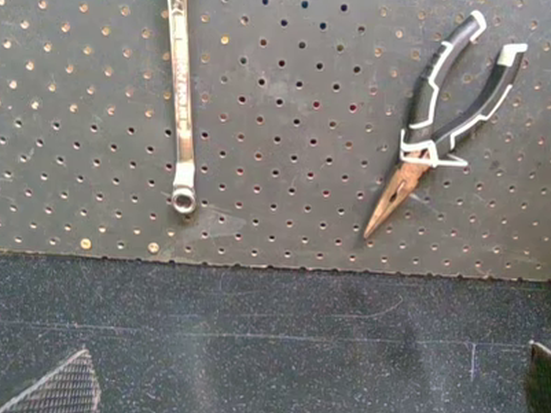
Judging by eye, the wrench at <182, 85> is 30 centimeters from the camera.
In the real scene, the worktop at <283, 360> and the surface at <217, 360> are separated by 4 centimeters, point to point.
The pegboard at <283, 125> and the wrench at <182, 85> sit about 7 centimeters from each other.
The distance from the pliers at <423, 109> to the surface at <48, 162> is 27 centimeters.
The photo places the pliers at <423, 109> at a depth of 30 centimeters.
Checking the worktop at <283, 360> against the surface at <151, 154>, the one with less depth is the worktop at <283, 360>.
Out of the surface at <267, 406> and the pegboard at <283, 125>, closest to the camera is the surface at <267, 406>.
In this image, the depth of the surface at <150, 107> is roughly 32 centimeters.
